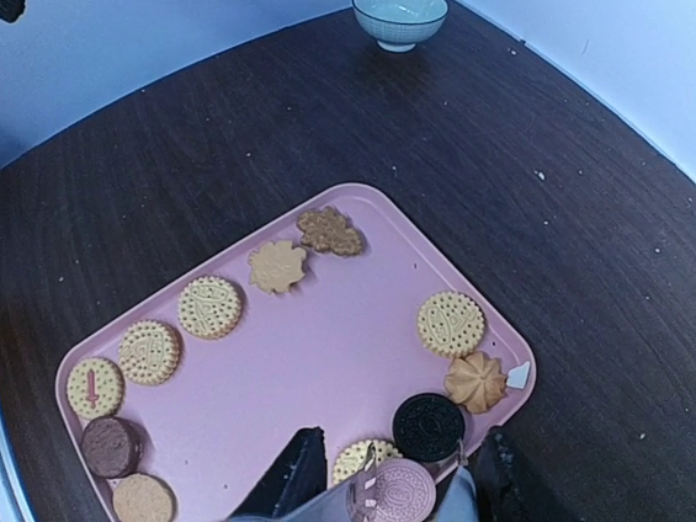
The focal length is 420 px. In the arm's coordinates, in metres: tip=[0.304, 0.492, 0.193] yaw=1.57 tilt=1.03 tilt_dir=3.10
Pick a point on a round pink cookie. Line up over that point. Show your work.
Round pink cookie: at (405, 484)
Where the gripper would land: (381, 468)
Offset right in the picture ≈ 0.015 m
Offset up in the picture ≈ -0.010 m
Picture right, in the arm's axes = (cos(yaw), sin(yaw)) = (cos(1.57), sin(1.57)) = (0.001, 1.000)
Picture up, in the arm's axes = (-sin(yaw), cos(yaw)) = (-1.000, 0.001)
Move = offset right * picture right + offset up * picture up = 0.015 * (0.001, 1.000) + (-0.010) * (-1.000, 0.001) = (0.010, 0.015) m
Goal = tip + move = (0.304, 0.492) + (0.010, 0.015) = (0.314, 0.507) m
Distance to move = sqrt(0.010^2 + 0.015^2) = 0.018 m
Lined up before the move (within 0.02 m)? 0.018 < 0.02, so yes
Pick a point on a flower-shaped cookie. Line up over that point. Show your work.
Flower-shaped cookie: at (277, 264)
Where the gripper would land: (381, 468)
Offset right in the picture ≈ -0.076 m
Offset up in the picture ≈ 0.138 m
Picture right, in the arm's axes = (cos(yaw), sin(yaw)) = (cos(1.57), sin(1.57)) = (0.001, 1.000)
Picture up, in the arm's axes = (-sin(yaw), cos(yaw)) = (-1.000, 0.001)
Move = offset right * picture right + offset up * picture up = -0.076 * (0.001, 1.000) + 0.138 * (-1.000, 0.001) = (-0.138, -0.076) m
Goal = tip + move = (0.304, 0.492) + (-0.138, -0.076) = (0.166, 0.416) m
Distance to move = sqrt((-0.138)^2 + (-0.076)^2) = 0.158 m
Lined up before the move (within 0.02 m)? 0.158 >= 0.02, so no
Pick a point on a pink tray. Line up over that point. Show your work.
Pink tray: at (327, 355)
Where the gripper would land: (381, 468)
Offset right in the picture ≈ -0.037 m
Offset up in the picture ≈ 0.077 m
Picture right, in the arm's axes = (cos(yaw), sin(yaw)) = (cos(1.57), sin(1.57)) = (0.001, 1.000)
Picture up, in the arm's axes = (-sin(yaw), cos(yaw)) = (-1.000, 0.001)
Move = offset right * picture right + offset up * picture up = -0.037 * (0.001, 1.000) + 0.077 * (-1.000, 0.001) = (-0.077, -0.037) m
Goal = tip + move = (0.304, 0.492) + (-0.077, -0.037) = (0.227, 0.455) m
Distance to move = sqrt((-0.077)^2 + (-0.037)^2) = 0.085 m
Lined up before the move (within 0.02 m)? 0.085 >= 0.02, so no
